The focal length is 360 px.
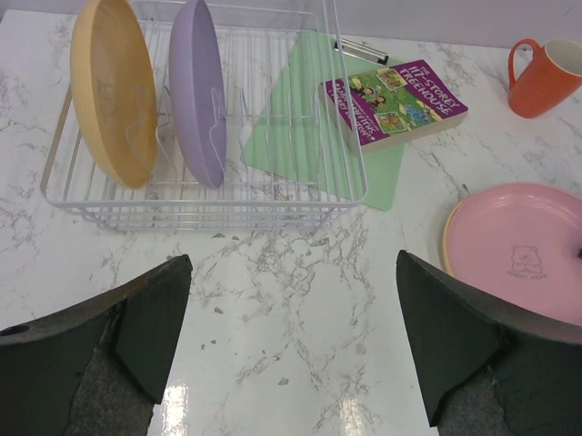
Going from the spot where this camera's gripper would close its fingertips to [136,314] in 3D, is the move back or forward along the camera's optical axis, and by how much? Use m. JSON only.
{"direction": "back", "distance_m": 0.051}

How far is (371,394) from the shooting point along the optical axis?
0.38 m

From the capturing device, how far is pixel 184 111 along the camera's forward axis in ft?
1.00

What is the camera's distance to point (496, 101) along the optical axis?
61.1 centimetres

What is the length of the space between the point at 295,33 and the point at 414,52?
8.58 inches

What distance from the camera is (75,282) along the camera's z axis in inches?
15.43

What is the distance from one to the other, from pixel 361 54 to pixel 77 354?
25.22 inches

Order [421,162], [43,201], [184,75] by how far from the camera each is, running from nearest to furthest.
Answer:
[184,75] → [43,201] → [421,162]

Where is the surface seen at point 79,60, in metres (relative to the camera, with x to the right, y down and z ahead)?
(-0.174, -0.128, 0.284)

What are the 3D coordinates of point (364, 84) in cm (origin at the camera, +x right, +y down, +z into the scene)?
(10.5, -20.9, 54.9)

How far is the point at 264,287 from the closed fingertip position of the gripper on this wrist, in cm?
27.6

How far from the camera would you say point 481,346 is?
0.263 ft

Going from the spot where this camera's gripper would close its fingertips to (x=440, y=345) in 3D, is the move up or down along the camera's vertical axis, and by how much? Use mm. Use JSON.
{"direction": "down", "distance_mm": 18}

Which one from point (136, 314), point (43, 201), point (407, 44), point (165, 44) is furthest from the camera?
point (407, 44)

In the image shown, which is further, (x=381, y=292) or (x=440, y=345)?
(x=381, y=292)

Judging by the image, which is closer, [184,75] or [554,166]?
[184,75]

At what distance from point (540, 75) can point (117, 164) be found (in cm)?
59.7

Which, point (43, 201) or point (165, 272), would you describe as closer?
point (165, 272)

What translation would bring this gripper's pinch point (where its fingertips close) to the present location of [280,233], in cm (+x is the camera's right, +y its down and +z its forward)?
(-1.8, 0.0, 29.9)

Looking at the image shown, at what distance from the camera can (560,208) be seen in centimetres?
48.5

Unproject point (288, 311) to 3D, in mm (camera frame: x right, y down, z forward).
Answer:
(-9, 105, 408)

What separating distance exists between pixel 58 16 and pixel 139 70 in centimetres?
28.7

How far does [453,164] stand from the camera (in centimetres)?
53.4

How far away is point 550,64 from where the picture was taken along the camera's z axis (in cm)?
51.3

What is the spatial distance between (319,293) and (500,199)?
289 millimetres

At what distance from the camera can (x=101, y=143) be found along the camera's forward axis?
30.5 centimetres

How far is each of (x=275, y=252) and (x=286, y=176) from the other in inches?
4.40
